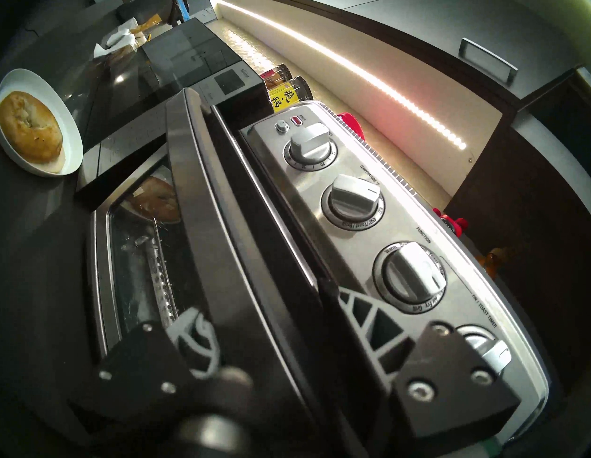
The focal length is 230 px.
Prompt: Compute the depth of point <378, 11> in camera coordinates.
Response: 0.421 meters

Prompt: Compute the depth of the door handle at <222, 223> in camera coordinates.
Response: 0.100 meters

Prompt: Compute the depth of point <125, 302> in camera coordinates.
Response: 0.185 meters

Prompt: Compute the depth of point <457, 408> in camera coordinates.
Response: 0.043 meters

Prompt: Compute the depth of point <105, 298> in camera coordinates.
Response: 0.184 meters

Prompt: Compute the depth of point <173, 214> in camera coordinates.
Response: 0.233 meters

